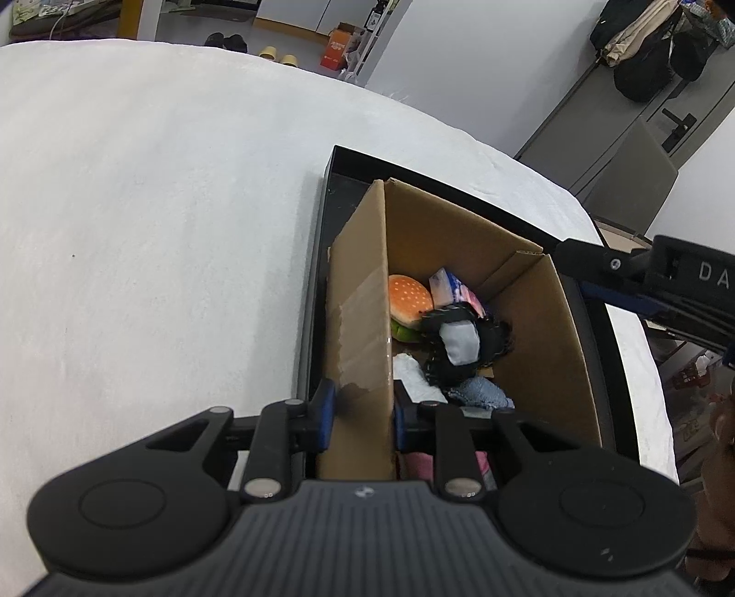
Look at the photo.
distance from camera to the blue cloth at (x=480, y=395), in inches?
Approximately 7.7 inches.
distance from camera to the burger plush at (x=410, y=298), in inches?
Approximately 8.7 inches.
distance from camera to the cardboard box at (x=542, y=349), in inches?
Approximately 8.4 inches.
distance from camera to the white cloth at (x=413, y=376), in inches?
Approximately 7.7 inches.
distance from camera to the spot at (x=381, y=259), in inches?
Approximately 6.0 inches.
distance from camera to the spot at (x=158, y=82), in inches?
Approximately 12.6 inches.
